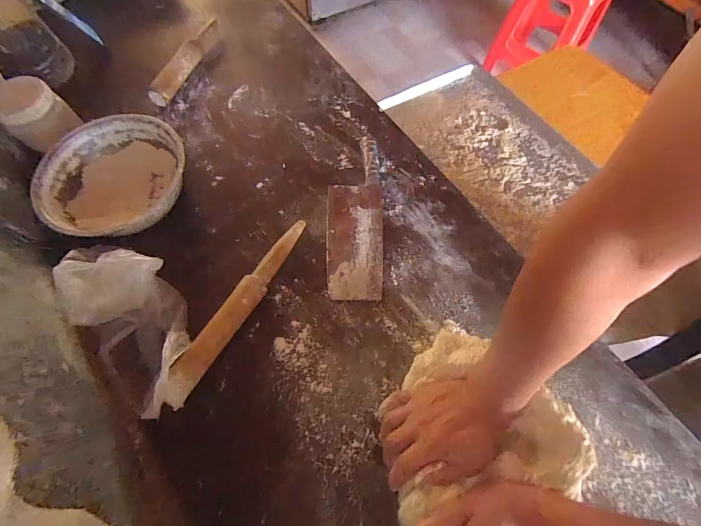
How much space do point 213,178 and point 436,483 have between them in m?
0.559

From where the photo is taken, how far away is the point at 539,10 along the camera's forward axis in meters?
1.726

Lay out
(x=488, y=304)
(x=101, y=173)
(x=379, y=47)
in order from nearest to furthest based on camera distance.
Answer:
(x=488, y=304) → (x=101, y=173) → (x=379, y=47)

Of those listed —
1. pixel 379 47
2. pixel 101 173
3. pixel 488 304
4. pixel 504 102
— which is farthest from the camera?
pixel 379 47

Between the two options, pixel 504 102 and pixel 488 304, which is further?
pixel 504 102

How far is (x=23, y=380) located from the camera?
33.8 centimetres

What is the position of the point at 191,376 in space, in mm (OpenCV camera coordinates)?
(-200, 142, 454)

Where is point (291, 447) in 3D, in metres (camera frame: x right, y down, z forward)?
(-0.073, 0.229, 0.450)

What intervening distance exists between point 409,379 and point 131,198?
1.740ft

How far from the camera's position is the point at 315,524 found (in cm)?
41.7

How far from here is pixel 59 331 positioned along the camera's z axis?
1.412ft

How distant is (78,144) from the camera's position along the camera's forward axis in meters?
0.594

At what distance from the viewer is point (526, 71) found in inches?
41.20

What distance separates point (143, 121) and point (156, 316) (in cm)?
33.4

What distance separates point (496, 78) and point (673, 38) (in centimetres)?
176.8

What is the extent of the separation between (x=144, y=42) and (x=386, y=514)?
1011 mm

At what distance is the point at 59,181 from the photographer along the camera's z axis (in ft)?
1.899

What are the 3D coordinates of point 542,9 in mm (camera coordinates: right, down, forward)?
(919, -1212, 1722)

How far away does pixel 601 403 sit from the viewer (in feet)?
1.553

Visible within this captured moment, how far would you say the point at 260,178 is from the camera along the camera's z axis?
632 millimetres

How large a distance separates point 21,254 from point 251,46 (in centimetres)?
61.0

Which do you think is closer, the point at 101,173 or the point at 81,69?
the point at 101,173

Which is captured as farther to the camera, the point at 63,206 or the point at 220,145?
the point at 220,145
